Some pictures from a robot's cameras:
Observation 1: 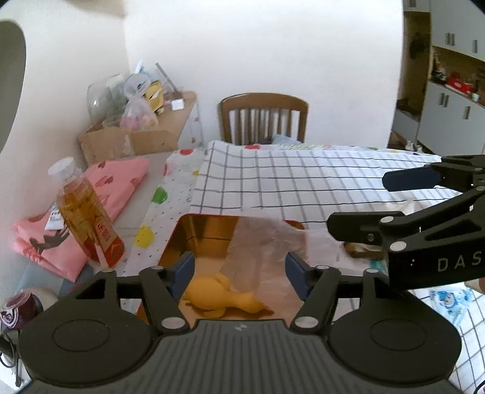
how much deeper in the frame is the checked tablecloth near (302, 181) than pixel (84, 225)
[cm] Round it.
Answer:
23 centimetres more distance.
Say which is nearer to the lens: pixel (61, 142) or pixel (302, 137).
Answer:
Pixel (61, 142) is the nearer one.
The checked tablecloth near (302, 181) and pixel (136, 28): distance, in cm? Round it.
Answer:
Around 118 centimetres, point to point.
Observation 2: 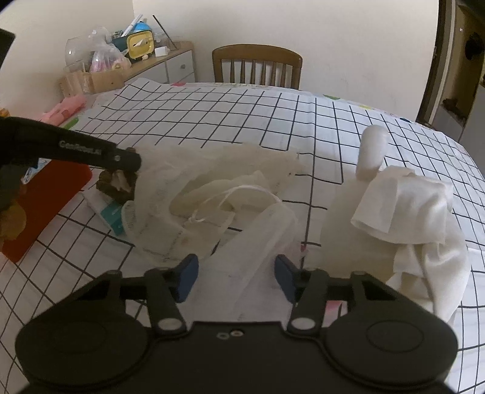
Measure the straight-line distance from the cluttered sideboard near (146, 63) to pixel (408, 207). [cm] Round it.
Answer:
Somewhere around 99 centimetres.
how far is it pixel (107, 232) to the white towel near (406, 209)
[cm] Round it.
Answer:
Around 26 centimetres, point to point.
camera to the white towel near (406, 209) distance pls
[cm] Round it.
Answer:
Somewhere near 10 centimetres.
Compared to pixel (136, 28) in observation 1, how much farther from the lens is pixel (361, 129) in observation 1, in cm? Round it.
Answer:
Pixel (361, 129) in observation 1 is 46 centimetres farther back.
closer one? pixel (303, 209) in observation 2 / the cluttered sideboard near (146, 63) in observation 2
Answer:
It's pixel (303, 209) in observation 2.
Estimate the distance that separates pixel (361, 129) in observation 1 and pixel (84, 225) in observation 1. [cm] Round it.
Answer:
It's about 156 centimetres.
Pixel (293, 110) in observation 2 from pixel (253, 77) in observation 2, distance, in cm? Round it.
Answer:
Around 78 centimetres, point to point.
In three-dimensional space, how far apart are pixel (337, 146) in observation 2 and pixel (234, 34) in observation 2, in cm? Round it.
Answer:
Just about 101 centimetres.
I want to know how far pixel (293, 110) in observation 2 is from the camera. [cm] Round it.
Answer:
Roughly 39 centimetres.
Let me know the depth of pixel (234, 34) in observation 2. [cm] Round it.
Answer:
Looks like 91 centimetres.
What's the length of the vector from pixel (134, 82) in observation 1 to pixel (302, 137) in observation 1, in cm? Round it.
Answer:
About 89 centimetres, straight-line.
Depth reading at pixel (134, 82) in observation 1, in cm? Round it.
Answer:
54 centimetres, roughly.
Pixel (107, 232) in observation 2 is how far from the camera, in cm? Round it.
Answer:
About 21 centimetres.
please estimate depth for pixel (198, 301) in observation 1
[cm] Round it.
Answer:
26 centimetres from the camera.
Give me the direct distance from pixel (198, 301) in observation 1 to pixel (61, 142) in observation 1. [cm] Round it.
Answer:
The distance is about 65 centimetres.
